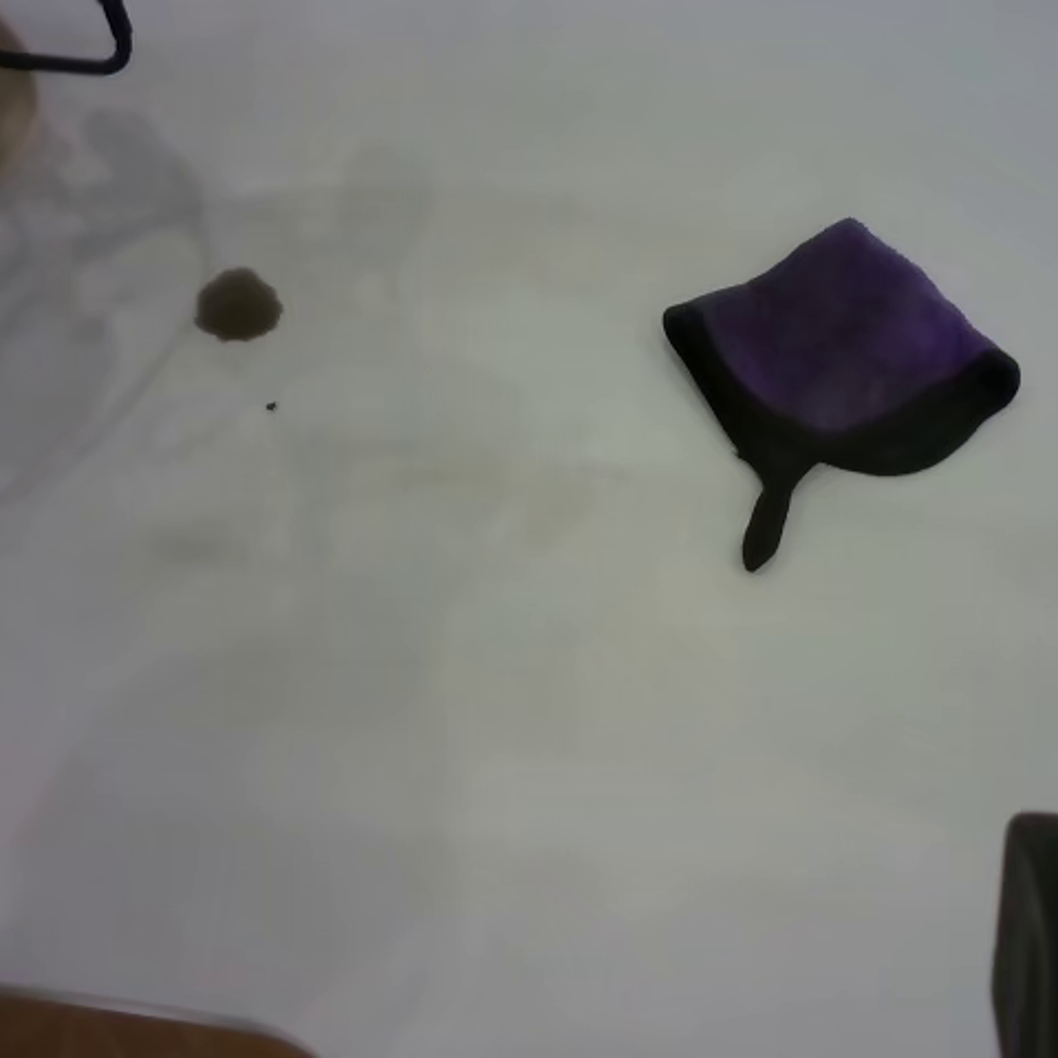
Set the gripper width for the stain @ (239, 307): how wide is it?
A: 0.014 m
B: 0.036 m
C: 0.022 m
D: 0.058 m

B

